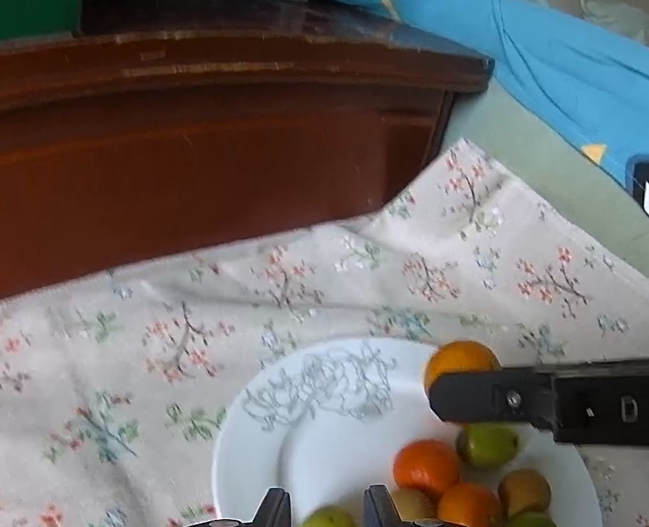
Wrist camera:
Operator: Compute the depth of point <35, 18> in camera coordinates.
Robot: 21.0 centimeters
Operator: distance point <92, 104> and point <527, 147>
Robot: 30.6 centimeters
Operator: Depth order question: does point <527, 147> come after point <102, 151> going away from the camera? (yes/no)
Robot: Yes
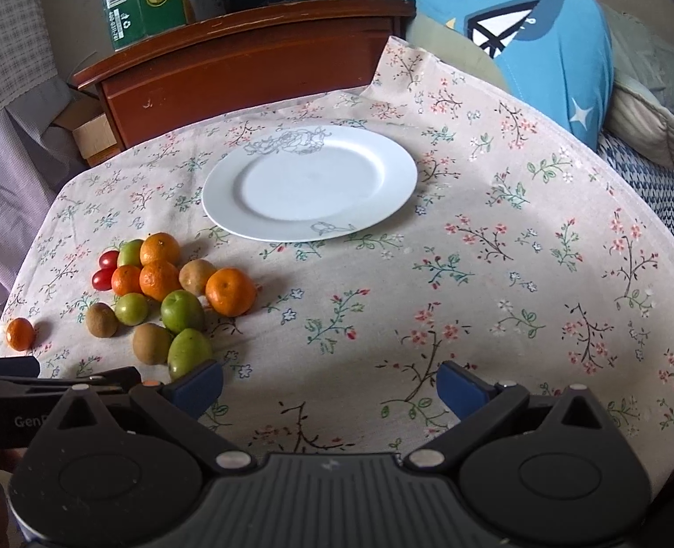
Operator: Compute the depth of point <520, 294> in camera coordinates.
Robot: 20.6 centimeters
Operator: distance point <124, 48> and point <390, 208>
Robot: 41.7 centimeters
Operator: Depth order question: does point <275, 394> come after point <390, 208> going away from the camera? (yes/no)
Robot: No
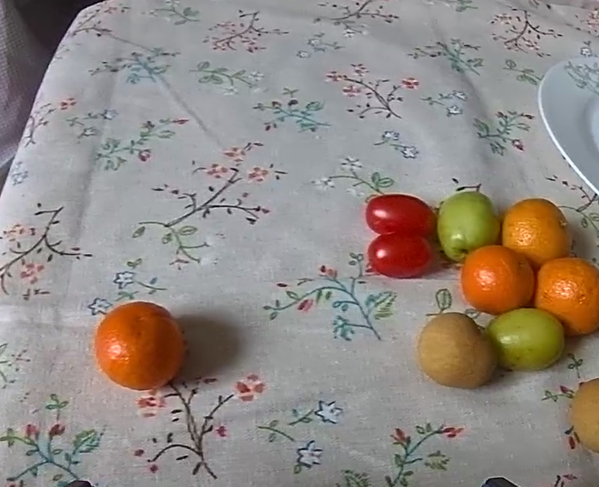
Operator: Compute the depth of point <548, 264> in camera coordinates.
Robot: 22.1 centimeters
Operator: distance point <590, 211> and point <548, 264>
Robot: 7.9 centimeters
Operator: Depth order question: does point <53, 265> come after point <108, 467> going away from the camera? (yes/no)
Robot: Yes
